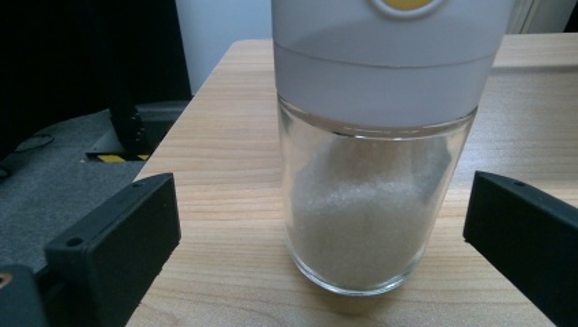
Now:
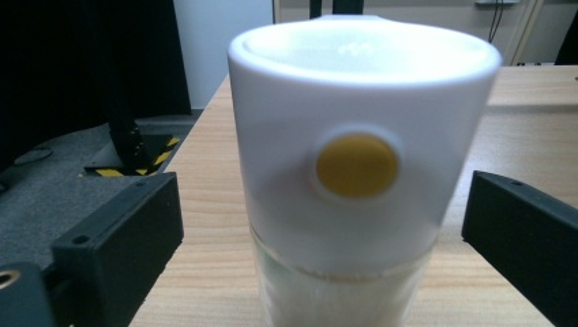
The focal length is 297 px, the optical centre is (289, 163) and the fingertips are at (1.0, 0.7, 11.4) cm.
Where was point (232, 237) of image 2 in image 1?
[246, 178]
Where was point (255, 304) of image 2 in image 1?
[274, 233]
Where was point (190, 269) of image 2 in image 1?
[205, 205]
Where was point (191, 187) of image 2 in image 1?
[201, 137]
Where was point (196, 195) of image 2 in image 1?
[207, 144]
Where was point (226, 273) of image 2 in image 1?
[243, 207]
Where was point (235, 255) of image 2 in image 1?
[251, 193]
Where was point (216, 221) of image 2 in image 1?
[228, 165]
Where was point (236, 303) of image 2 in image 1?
[255, 232]
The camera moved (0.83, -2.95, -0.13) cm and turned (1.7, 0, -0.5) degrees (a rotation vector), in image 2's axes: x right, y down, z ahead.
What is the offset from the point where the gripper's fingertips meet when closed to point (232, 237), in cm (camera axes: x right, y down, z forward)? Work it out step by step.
In image 1: (246, 178)
Lens distortion: small
Corrected for the turn = (246, 178) rotated by (-1.7, 0, 0.5) degrees = (246, 186)
Disparity in y = 186 - 237 = -51 px
Pixels from centre = 186 - 163 = 23 px
Depth = (focal length × move down - pixels from centre × move ahead) / disparity = (297 × (-2.95) - 23 × (-0.13)) / (-51) = (-876.15 - (-2.99)) / (-51) = -873.16 / (-51) = 17.1 cm
Right of the camera = (x - centre x) × depth / focal length = (232 - 289) × 17.1 / 297 = -3.3 cm
Down from the camera = (y - centre y) × depth / focal length = (237 - 163) × 17.1 / 297 = 4.3 cm
Offset = (right, down, depth) - fingertips = (-3.3, 4.3, 17.1) - (1.0, 0.7, 11.4) = (-4.3, 3.6, 5.7) cm
Between the fingers? no
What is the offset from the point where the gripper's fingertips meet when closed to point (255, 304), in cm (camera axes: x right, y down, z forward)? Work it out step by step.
In image 1: (274, 233)
Lens distortion: small
Corrected for the turn = (274, 233) rotated by (-1.7, 0, 0.5) degrees = (273, 242)
Disparity in y = 242 - 304 = -62 px
Pixels from centre = 242 - 163 = 79 px
Depth = (focal length × move down - pixels from centre × move ahead) / disparity = (297 × (-2.95) - 79 × (-0.13)) / (-62) = (-876.15 - (-10.27)) / (-62) = -865.88 / (-62) = 14.0 cm
Right of the camera = (x - centre x) × depth / focal length = (255 - 289) × 14.0 / 297 = -1.6 cm
Down from the camera = (y - centre y) × depth / focal length = (304 - 163) × 14.0 / 297 = 6.6 cm
Offset = (right, down, depth) - fingertips = (-1.6, 6.6, 14.0) - (1.0, 0.7, 11.4) = (-2.6, 5.9, 2.6) cm
Between the fingers? no
